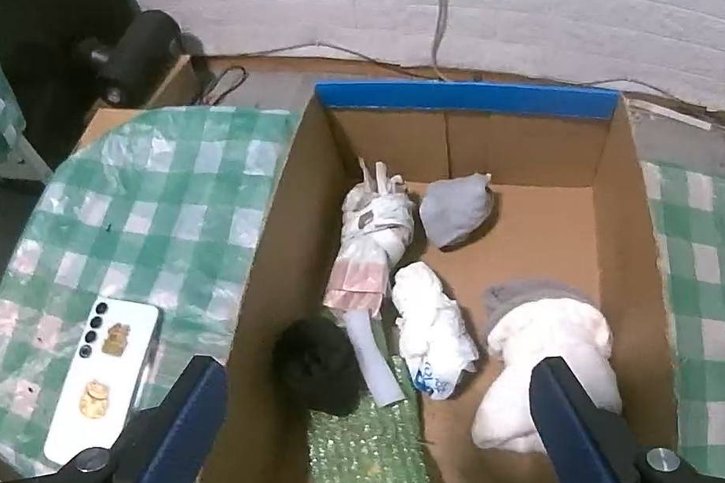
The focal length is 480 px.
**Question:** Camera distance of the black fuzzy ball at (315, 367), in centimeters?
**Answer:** 28.7 cm

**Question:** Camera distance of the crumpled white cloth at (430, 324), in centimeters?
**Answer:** 29.2 cm

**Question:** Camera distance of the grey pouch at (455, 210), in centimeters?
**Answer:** 34.6 cm

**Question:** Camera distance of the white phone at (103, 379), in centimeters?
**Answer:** 34.1 cm

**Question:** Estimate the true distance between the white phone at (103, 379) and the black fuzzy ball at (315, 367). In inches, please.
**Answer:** 7.9 in

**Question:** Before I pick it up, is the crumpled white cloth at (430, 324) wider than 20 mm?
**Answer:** yes

